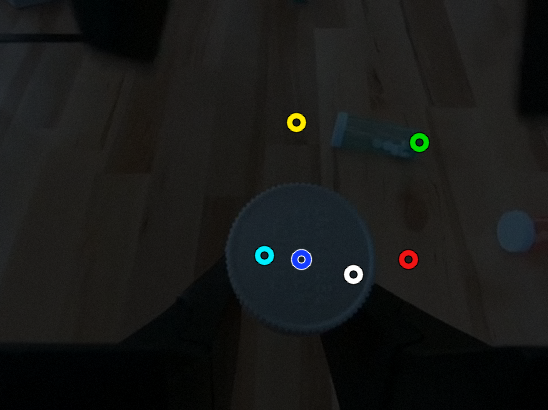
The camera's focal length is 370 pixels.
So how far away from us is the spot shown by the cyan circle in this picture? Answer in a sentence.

The camera depth at the spot shown by the cyan circle is 2.8 inches.

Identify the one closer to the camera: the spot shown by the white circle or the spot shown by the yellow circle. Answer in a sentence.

In the depth comparison of the spot shown by the white circle and the spot shown by the yellow circle, the closer one is the spot shown by the white circle.

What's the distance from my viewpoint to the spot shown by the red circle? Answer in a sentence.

The spot shown by the red circle sits 10.0 inches from the camera.

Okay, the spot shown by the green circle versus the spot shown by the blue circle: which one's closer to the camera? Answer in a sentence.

Of the two, the spot shown by the green circle and the spot shown by the blue circle, the one nearest the camera is the spot shown by the blue circle.

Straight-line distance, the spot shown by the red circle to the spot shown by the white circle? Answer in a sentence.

The vector from the spot shown by the red circle to the spot shown by the white circle has a length of 7.9 inches.

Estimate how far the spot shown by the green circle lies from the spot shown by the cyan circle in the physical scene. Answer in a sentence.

A string stretched from the spot shown by the cyan circle to the spot shown by the green circle would measure 9.8 inches.

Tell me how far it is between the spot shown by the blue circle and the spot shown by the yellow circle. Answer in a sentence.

A straight line from the spot shown by the blue circle to the spot shown by the yellow circle would be 9.9 inches long.

